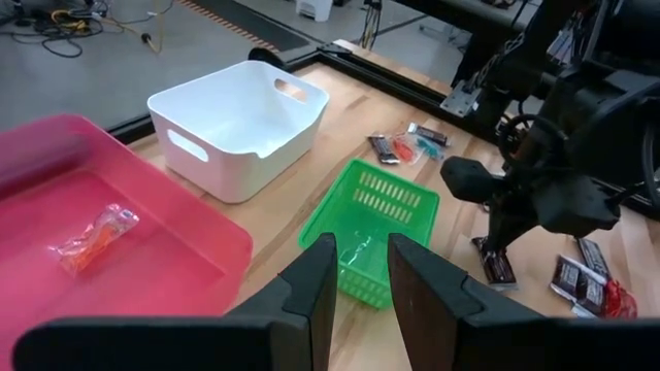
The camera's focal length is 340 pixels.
What lateral correction lines the TCP up with the basket seen at (237, 122)? Answer in a sentence. Measured sideways from the fingers, the position of the basket seen at (237, 122) is 151 mm to the left.
Going 900 mm along the direction the fingers point: short of the basket seen at (237, 122) still? No.
